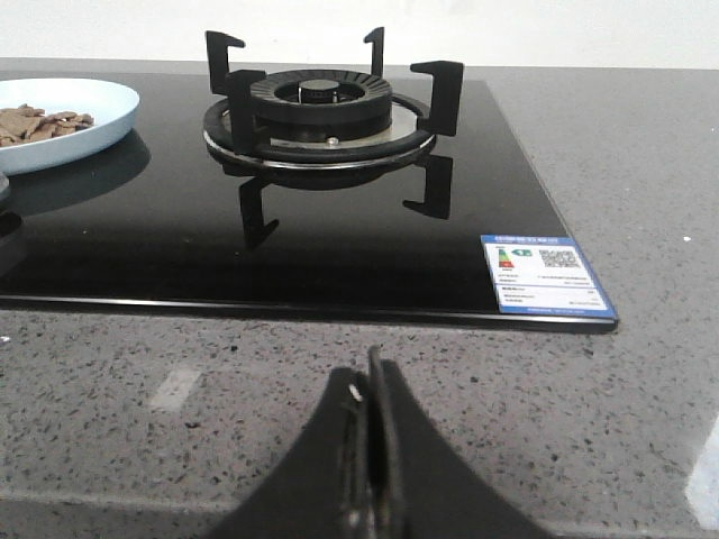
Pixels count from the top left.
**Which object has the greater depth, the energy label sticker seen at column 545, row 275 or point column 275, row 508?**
The energy label sticker seen at column 545, row 275 is more distant.

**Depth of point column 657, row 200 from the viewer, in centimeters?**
The depth is 33.9 centimeters.

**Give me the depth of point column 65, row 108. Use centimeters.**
The depth is 45.6 centimeters.

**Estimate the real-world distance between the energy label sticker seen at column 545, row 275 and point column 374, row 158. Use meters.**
Somewhere around 0.155 meters.

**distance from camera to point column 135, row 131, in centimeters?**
Its depth is about 42.6 centimeters.

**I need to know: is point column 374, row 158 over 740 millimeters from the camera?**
nope

